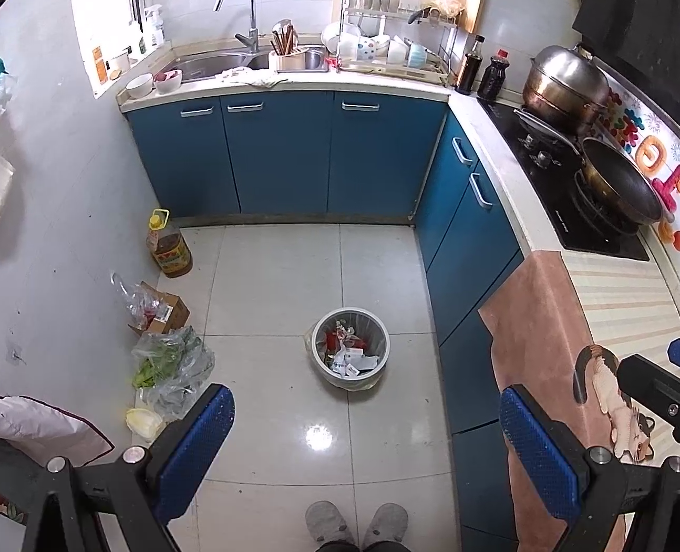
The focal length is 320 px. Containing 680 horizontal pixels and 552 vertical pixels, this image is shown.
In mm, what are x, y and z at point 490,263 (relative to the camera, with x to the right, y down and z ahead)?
(389, -36, 770)

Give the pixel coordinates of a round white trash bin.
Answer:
[350, 355]

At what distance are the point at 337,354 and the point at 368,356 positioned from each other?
0.604ft

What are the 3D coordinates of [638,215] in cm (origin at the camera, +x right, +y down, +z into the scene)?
(69.9, -15.8, 50.6)

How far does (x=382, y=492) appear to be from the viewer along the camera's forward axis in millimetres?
943

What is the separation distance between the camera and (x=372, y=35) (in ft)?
3.580

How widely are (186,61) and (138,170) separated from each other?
1.894 feet

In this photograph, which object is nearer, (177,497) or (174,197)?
(177,497)

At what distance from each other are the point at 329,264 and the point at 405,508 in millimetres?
1070

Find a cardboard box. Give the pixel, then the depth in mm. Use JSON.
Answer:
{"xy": [163, 311], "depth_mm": 1130}

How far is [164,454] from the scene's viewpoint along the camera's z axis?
0.071 metres

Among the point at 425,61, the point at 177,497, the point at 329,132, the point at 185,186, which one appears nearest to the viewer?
the point at 177,497

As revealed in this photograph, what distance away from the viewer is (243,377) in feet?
3.816

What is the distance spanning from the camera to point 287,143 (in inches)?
45.79

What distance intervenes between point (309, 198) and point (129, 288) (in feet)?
2.835

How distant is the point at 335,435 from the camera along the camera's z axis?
1059 mm

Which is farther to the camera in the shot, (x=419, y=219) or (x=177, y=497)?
(x=419, y=219)

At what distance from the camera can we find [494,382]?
0.719m

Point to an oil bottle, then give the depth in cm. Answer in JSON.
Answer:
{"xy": [168, 245], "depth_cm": 125.4}

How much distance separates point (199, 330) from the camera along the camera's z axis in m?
1.262
